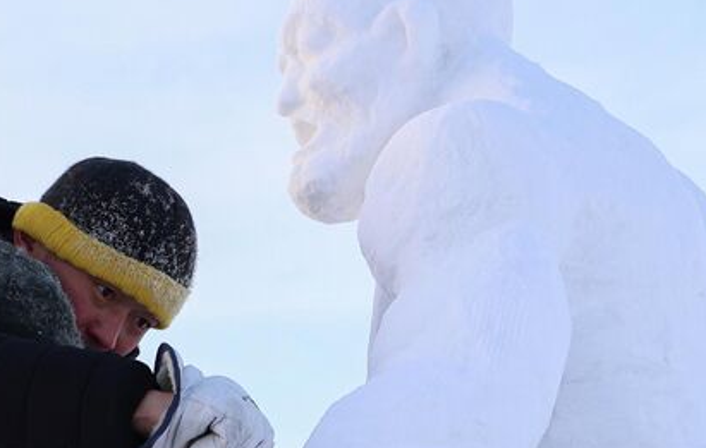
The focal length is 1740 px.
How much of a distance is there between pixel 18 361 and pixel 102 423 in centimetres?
18

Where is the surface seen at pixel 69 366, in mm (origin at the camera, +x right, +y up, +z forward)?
(-433, -218, 2644)

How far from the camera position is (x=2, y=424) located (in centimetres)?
268

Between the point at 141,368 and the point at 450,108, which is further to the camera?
the point at 450,108

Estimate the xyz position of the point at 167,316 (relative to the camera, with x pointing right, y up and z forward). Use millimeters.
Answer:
(-361, -180, 3374)

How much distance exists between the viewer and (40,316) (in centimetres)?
307

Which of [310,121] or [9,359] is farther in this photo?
[310,121]

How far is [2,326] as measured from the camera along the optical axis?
10.0 feet

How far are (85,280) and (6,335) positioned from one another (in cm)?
54

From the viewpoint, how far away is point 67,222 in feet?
10.8

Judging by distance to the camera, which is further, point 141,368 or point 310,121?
point 310,121

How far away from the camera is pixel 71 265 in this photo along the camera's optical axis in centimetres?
327

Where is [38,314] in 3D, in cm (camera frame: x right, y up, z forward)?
(-56, -16, 307)

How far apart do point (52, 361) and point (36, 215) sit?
70cm

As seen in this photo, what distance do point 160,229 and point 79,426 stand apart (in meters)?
0.75

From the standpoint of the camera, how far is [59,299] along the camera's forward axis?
310cm

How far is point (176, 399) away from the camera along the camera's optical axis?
259cm

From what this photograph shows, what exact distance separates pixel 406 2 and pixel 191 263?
738mm

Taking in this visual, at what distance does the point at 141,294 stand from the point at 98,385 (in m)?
0.68

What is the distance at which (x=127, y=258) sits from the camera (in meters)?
3.26

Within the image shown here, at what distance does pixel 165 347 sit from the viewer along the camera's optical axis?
2.68m
